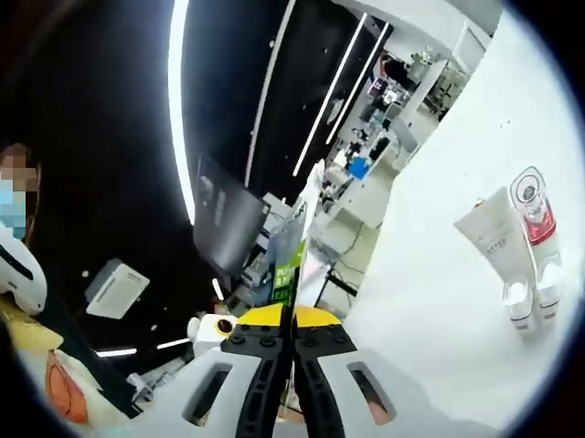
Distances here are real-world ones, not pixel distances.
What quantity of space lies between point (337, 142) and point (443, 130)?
5215 millimetres

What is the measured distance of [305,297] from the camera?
75.0 centimetres

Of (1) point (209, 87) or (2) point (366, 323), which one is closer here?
(2) point (366, 323)

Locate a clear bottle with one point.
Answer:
[533,214]

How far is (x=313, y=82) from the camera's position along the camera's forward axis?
11.236 feet

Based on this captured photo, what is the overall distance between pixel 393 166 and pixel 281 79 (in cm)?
234.5

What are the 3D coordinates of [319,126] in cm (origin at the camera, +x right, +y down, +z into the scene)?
(84.0, -262.3, 488.1)

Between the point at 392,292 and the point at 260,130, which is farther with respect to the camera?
the point at 260,130

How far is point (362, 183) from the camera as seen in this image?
2643mm

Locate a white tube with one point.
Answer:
(501, 239)

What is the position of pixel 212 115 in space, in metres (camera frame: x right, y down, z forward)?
(-1.025, -1.416, 2.178)

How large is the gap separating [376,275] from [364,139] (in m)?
5.279

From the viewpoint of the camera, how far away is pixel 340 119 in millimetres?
4960

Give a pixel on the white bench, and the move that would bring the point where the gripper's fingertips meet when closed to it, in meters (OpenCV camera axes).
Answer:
(439, 301), offset (0.273, 0.098, 0.134)

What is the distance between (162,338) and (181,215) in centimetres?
360.5

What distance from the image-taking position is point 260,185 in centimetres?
473.5

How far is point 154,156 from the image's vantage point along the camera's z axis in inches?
70.15

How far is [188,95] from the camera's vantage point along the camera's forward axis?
5.480ft

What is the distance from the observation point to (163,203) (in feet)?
7.514

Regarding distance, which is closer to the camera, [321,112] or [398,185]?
[398,185]
